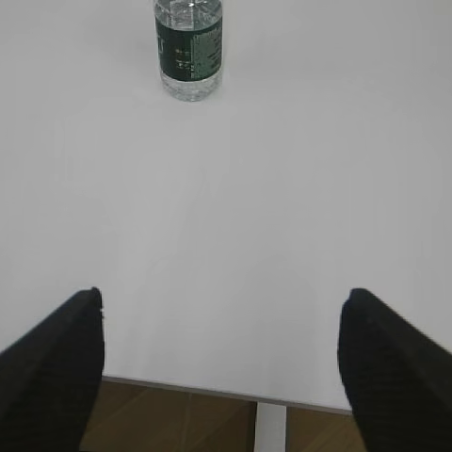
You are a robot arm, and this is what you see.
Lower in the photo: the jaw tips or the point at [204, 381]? The point at [204, 381]
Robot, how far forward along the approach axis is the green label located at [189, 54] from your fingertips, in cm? 32.7 cm
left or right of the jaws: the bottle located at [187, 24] Left
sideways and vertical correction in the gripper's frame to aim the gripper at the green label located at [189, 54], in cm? 2.0 cm left, 2.9 cm up
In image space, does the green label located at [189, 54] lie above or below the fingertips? Above
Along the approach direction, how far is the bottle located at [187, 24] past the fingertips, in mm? 314 mm
